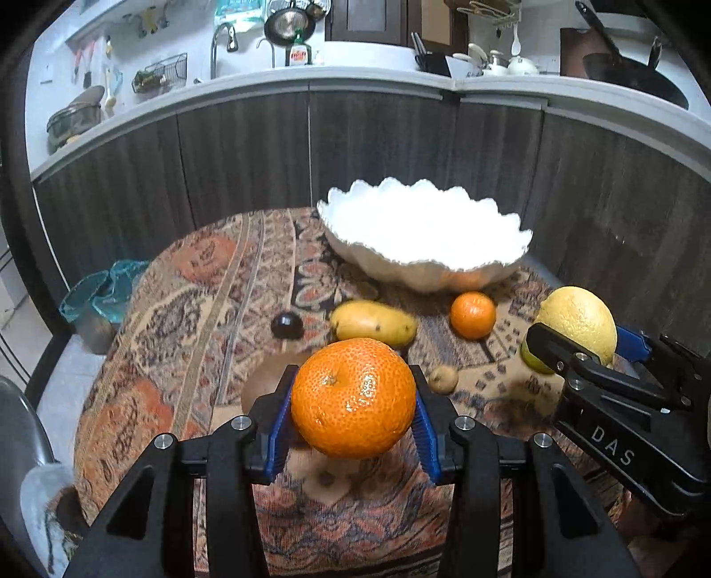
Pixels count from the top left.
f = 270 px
Question: What's the z-distance of the white scalloped bowl @ (x=426, y=262) from the camera?
Answer: About 22.6 centimeters.

Question: What's the camera depth reading for the yellow mango @ (x=373, y=323)?
Answer: About 21.6 centimeters.

Question: Given the small pale fruit @ (x=443, y=378) and the surface at (x=543, y=128), return the one closer to the camera.
Answer: The small pale fruit @ (x=443, y=378).

Question: From where this photo was taken, how far away is the surface at (x=397, y=337)?
Answer: About 21.7 centimeters.

Question: Report the depth value at the surface at (x=514, y=400).
Answer: About 18.7 centimeters.

Question: Guess how far the surface at (x=342, y=270) is from the lens.
Answer: About 33.2 centimeters.

